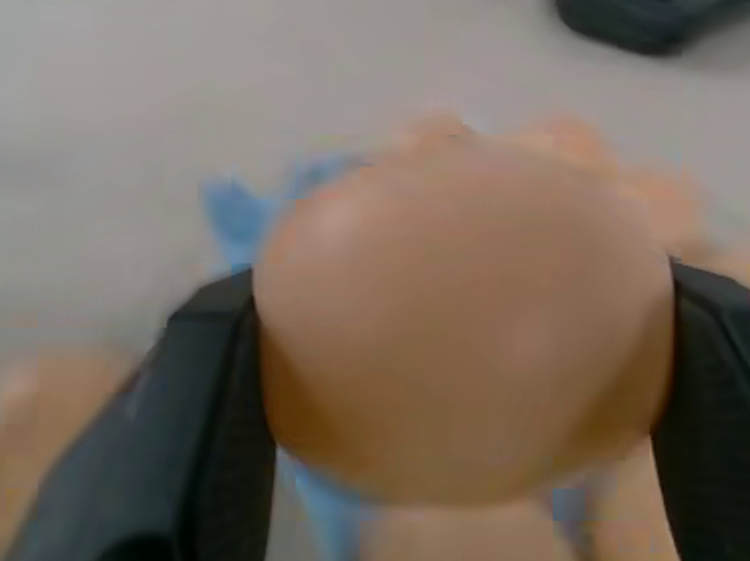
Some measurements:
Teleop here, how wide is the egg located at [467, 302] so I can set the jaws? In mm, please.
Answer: 43 mm.
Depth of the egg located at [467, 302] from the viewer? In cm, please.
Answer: 7.7 cm.
